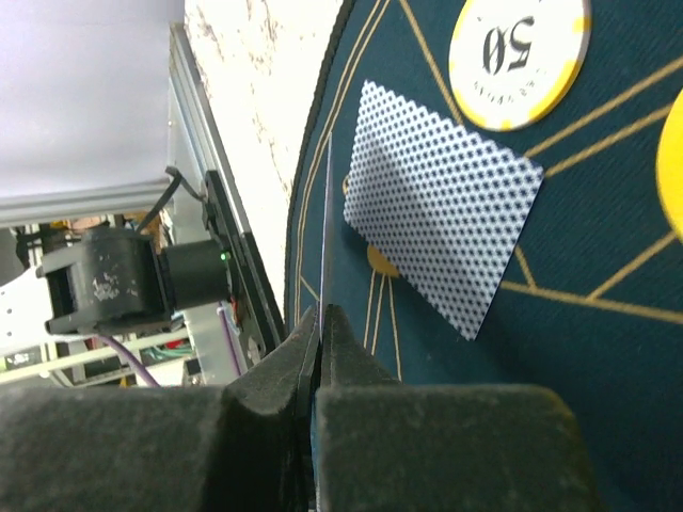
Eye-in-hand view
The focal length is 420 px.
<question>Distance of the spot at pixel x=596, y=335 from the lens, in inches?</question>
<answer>4.0 inches</answer>
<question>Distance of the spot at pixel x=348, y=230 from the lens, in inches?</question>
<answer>7.9 inches</answer>
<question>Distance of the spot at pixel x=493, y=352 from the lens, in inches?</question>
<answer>5.3 inches</answer>
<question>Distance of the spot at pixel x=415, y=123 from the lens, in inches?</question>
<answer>5.7 inches</answer>
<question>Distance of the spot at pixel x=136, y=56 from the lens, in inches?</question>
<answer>19.3 inches</answer>
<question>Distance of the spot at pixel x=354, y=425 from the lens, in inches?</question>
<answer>1.3 inches</answer>
